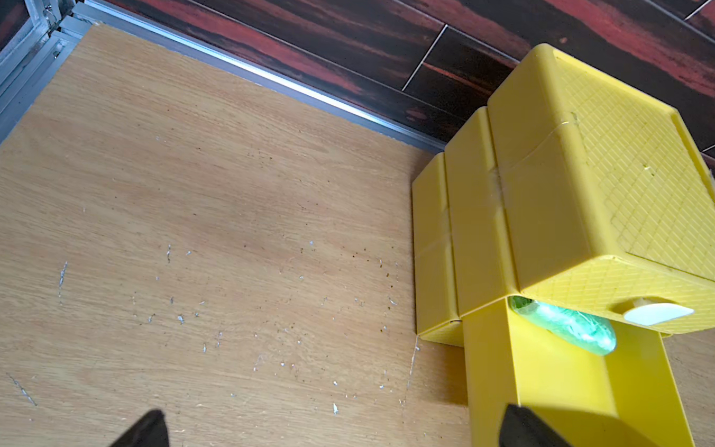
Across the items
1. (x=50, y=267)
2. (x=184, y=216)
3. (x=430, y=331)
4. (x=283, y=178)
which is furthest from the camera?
(x=283, y=178)

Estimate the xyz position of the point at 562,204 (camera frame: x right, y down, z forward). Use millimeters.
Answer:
(144, -13, 264)

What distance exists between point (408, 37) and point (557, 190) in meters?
0.269

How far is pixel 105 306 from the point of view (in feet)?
0.966

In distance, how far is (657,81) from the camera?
1.551 feet

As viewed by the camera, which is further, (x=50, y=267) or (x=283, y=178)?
(x=283, y=178)

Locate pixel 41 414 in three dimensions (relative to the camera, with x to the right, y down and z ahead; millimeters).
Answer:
(-237, 134, 248)

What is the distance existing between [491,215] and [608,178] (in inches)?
3.32

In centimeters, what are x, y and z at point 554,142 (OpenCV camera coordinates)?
(14.8, -5.8, 28.4)

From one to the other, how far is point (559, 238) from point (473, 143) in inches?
5.99

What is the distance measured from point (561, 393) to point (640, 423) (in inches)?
2.93

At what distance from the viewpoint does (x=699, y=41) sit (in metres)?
0.426

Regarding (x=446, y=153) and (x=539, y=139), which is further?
(x=446, y=153)

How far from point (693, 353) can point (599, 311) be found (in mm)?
482

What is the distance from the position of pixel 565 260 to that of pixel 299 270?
0.804ft

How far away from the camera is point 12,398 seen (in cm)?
24.5

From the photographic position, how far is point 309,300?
376 millimetres

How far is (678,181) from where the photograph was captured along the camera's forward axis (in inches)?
12.68

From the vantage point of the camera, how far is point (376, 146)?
1.736ft

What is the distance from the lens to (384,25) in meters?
0.428

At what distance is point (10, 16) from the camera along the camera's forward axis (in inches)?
14.12

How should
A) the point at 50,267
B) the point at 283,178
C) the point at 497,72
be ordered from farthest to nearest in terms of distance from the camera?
the point at 497,72
the point at 283,178
the point at 50,267

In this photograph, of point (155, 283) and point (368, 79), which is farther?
point (368, 79)
